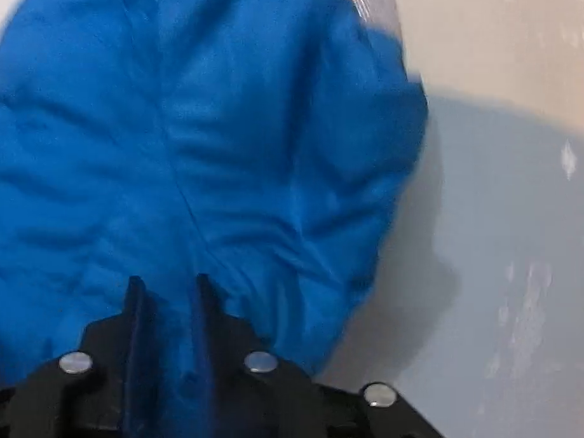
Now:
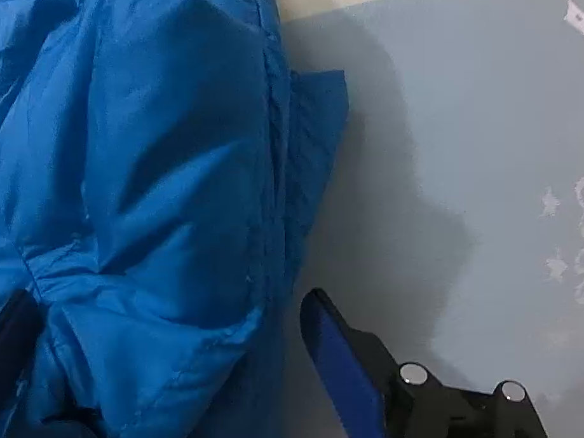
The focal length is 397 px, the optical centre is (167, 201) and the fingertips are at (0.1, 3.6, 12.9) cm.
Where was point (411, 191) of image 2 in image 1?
[430, 244]
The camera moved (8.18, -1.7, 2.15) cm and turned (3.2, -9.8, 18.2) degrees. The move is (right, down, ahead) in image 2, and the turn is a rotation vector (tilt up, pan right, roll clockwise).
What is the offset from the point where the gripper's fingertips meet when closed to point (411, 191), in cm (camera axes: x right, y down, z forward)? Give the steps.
In image 1: (430, 244)
Lens distortion: too large to triangulate
Estimated depth ≈ 14.1 cm
Right of the camera ≈ 10.1 cm
Down from the camera ≈ -0.4 cm
From the fingertips = (right, down, depth) − fingertips = (10.1, -0.4, 14.1) − (0.1, 3.6, 12.9) = (10.0, -4.0, 1.2) cm
Would the fingertips close on that exact spot? no
